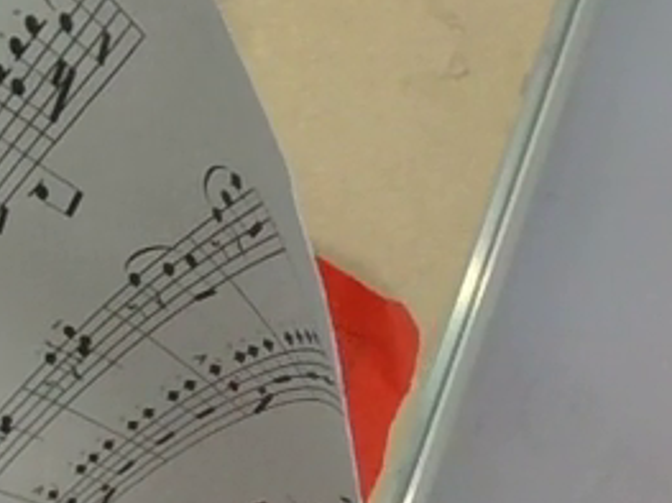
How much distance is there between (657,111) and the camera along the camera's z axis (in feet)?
1.204

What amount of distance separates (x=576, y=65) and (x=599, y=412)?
0.114 meters

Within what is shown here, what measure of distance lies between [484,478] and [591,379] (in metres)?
0.047

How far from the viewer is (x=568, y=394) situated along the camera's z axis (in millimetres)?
348

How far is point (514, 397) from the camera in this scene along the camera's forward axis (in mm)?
356

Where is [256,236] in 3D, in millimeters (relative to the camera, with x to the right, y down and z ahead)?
(-11, -2, 161)

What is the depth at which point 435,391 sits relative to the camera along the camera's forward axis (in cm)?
34.4

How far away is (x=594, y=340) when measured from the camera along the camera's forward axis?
0.348 meters

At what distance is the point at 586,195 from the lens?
0.367 m

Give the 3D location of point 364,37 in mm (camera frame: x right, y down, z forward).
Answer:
(7, -52, 276)

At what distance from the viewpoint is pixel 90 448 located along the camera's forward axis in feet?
0.553

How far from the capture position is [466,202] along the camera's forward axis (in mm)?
312

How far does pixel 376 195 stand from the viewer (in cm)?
28.6

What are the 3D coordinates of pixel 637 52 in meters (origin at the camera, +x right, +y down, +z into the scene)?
(0.103, -0.067, 0.376)
